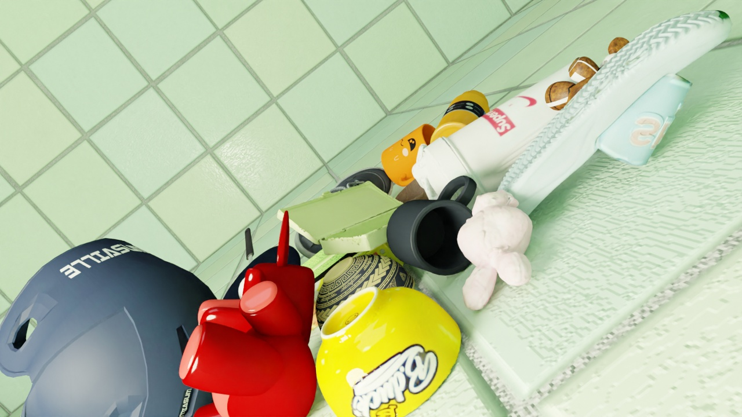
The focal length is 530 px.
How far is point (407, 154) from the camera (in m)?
0.90
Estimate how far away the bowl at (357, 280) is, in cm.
56.3
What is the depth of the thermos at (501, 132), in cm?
60.8
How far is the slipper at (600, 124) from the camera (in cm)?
46.4
